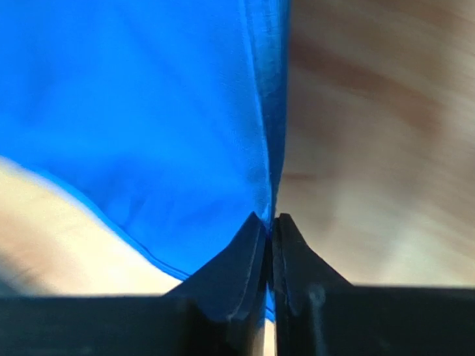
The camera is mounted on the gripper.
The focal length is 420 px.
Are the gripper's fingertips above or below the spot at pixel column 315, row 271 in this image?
above

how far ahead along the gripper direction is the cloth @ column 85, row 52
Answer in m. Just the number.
0.134

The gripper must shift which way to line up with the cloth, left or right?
left

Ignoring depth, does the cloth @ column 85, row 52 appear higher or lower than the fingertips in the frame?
higher

